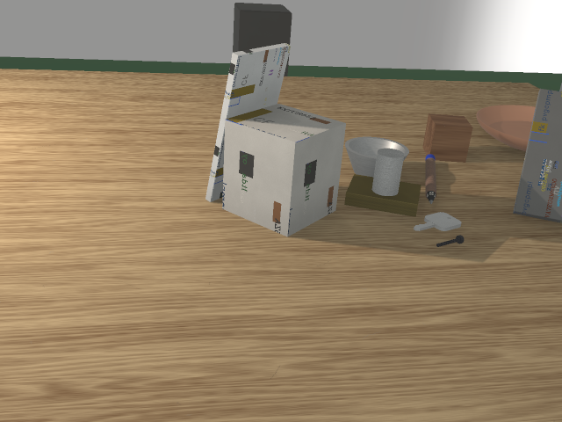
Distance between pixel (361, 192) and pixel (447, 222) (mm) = 81
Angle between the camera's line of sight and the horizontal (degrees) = 26
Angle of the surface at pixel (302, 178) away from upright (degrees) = 0
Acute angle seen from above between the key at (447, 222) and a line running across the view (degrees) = 32
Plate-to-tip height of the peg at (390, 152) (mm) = 38
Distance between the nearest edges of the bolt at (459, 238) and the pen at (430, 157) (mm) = 62
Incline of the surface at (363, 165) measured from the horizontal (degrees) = 65
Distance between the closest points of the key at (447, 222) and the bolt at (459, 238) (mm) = 18
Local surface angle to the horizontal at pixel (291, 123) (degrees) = 0
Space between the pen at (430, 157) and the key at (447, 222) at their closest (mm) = 14
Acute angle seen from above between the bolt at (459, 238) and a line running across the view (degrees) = 31
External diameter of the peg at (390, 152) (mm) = 24
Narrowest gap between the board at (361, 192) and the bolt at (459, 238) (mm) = 50
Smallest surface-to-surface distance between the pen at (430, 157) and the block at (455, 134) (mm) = 9
